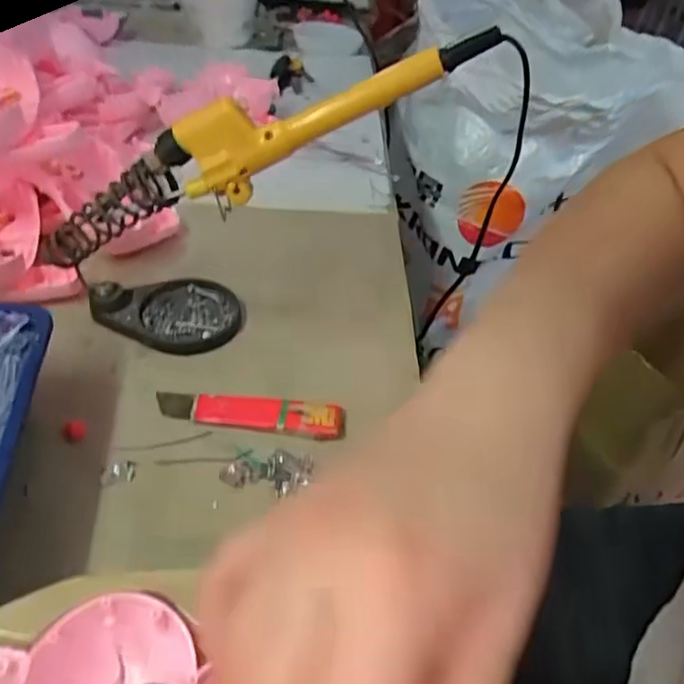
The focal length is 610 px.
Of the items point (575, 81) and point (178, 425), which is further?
point (575, 81)

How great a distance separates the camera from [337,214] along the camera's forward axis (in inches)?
20.82

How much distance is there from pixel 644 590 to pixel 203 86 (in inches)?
22.61

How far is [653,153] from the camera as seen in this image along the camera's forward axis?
0.31m

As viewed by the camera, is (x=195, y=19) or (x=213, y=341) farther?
(x=195, y=19)

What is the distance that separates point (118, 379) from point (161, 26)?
761mm

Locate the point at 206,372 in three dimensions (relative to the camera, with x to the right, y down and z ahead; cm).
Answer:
(-8.4, 1.9, 38.3)

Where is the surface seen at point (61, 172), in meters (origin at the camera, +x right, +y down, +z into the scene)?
(-0.212, -0.128, 0.464)

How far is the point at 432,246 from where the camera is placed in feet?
2.62

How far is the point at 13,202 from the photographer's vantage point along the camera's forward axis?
17.68 inches

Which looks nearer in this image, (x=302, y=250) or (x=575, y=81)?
(x=302, y=250)

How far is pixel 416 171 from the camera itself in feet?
2.60

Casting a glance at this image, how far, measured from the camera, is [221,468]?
327mm

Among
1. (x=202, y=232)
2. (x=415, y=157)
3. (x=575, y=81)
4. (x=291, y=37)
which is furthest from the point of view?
(x=575, y=81)

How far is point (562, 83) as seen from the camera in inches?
37.44

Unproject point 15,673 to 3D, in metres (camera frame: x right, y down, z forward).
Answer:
(-0.109, 0.111, 0.206)

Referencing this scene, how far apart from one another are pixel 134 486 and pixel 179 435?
39 mm

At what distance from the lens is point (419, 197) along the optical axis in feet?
2.58

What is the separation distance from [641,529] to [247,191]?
0.31 m

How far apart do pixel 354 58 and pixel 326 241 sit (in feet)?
1.39

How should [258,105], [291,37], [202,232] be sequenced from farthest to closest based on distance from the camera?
[291,37], [258,105], [202,232]

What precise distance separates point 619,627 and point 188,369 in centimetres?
28.2

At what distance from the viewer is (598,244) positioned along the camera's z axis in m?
0.29
